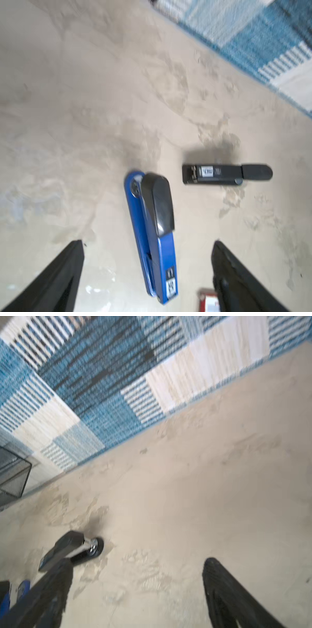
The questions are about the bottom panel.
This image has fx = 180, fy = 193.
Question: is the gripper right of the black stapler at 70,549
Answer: yes

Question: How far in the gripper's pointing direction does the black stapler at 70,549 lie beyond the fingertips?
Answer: 16.1 centimetres

